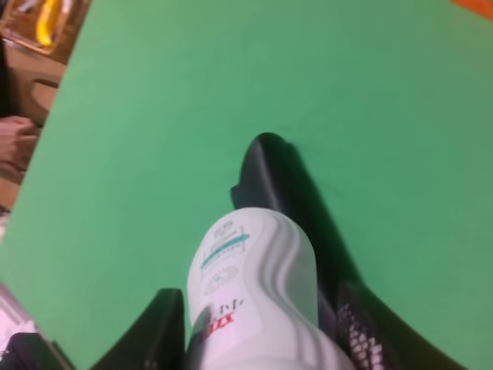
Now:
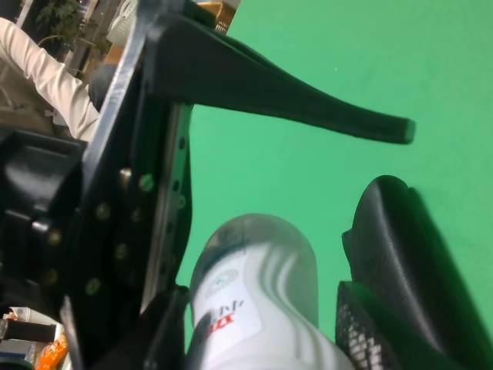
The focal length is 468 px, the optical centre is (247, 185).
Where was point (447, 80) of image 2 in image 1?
[317, 42]
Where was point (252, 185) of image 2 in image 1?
[139, 145]
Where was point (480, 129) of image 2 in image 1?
[346, 88]
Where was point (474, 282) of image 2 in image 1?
[343, 224]
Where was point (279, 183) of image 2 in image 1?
[167, 142]
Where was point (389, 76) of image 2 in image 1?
[266, 36]
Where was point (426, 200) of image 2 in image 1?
[302, 154]
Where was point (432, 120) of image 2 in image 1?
[306, 80]
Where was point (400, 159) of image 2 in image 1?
[279, 116]
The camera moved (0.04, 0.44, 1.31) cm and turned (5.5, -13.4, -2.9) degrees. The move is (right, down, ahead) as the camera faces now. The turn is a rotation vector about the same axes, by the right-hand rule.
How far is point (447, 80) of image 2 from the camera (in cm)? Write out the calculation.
Match in image 1: (317, 42)
Lens distortion: small
Without the rotation = (317, 42) rotated by (-5.5, 13.4, 2.9) degrees = (438, 89)
Disparity in x = 438 - 447 = -9 px, too small to triangulate
Estimated depth ≈ 37.5 cm
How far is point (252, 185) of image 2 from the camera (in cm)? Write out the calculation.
Match in image 1: (139, 145)
Lens distortion: small
Without the rotation = (139, 145) rotated by (-5.5, 13.4, 2.9) degrees = (252, 188)
Disparity in y = 188 - 185 = 3 px, too small to triangulate
Estimated depth ≈ 51.8 cm
